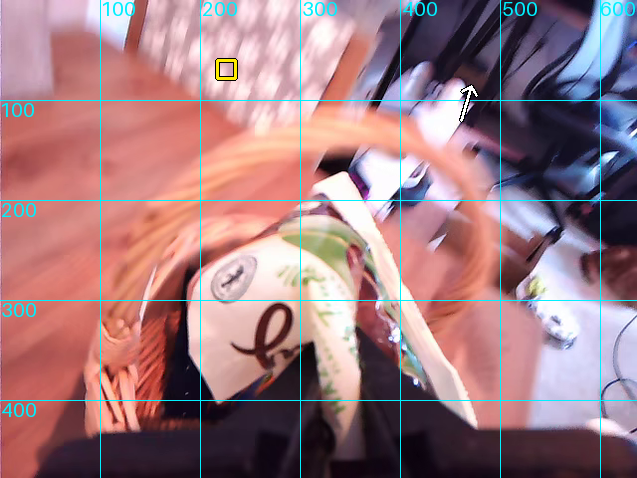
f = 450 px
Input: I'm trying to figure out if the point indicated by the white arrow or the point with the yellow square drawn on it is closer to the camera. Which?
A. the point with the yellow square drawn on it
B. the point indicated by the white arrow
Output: A.
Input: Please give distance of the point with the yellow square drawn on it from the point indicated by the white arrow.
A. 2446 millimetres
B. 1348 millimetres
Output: A.
